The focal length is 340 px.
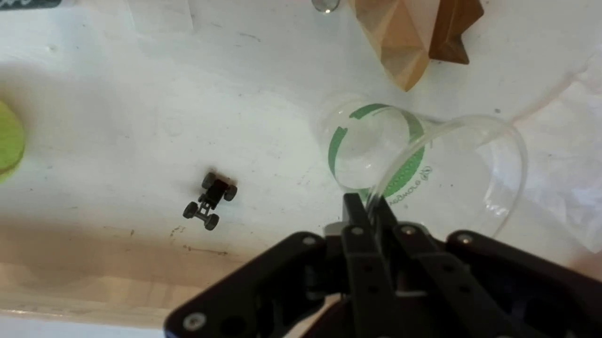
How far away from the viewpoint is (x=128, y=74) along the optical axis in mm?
223

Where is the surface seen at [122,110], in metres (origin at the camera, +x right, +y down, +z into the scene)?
(-0.122, -0.042, 0.233)

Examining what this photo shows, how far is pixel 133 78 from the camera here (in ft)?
0.737

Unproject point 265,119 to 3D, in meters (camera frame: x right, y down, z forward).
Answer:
(-0.028, -0.038, 0.249)

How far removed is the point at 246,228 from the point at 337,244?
0.178 metres

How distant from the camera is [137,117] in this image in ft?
0.776

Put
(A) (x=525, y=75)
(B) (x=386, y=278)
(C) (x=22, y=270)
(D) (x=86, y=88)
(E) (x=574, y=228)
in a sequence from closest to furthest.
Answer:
(B) (x=386, y=278)
(D) (x=86, y=88)
(A) (x=525, y=75)
(C) (x=22, y=270)
(E) (x=574, y=228)

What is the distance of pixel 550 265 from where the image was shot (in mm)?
105

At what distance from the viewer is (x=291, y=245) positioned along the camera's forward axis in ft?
0.386

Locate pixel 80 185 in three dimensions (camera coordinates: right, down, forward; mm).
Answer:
(-164, 10, 254)

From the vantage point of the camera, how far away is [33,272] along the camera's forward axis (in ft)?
0.920

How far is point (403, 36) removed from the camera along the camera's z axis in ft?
0.697

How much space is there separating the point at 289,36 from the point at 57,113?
0.162m

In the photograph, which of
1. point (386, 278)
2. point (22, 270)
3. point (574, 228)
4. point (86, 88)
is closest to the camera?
point (386, 278)

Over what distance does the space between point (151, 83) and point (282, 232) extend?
0.156m

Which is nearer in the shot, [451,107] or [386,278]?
[386,278]

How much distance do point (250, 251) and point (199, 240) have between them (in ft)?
0.147

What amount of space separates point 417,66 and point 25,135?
0.867 ft

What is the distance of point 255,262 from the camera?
109 millimetres

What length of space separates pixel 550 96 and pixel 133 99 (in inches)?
12.08

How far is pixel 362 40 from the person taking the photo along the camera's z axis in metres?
0.231

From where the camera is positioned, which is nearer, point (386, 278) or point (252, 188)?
point (386, 278)

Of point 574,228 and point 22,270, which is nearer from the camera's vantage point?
point 22,270
